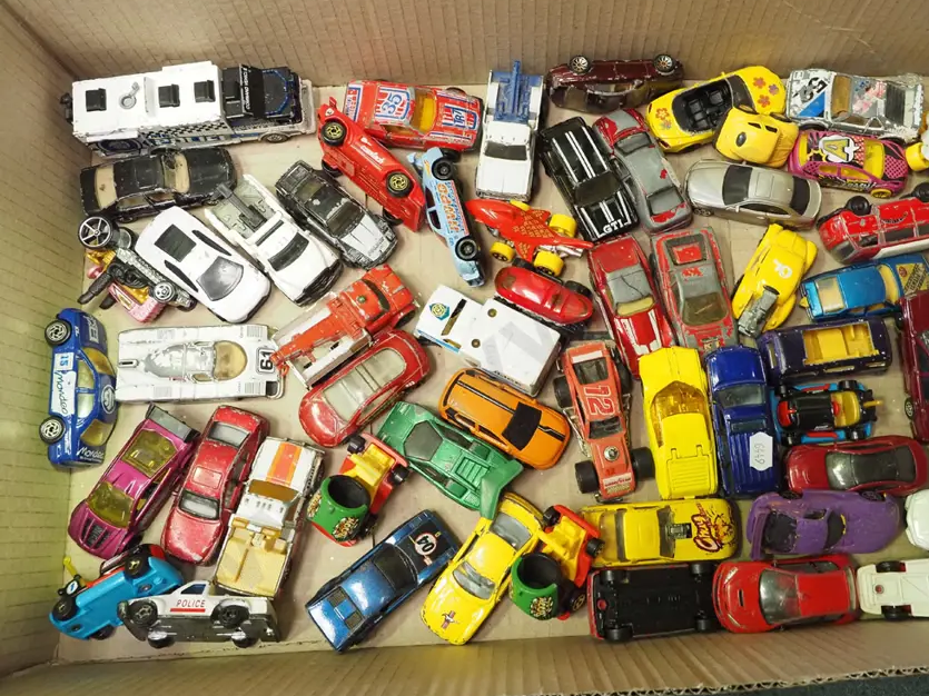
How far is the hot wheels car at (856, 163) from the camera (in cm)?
47.7
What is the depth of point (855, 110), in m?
0.45
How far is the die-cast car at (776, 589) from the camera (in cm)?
40.6
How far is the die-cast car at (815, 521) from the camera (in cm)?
40.9
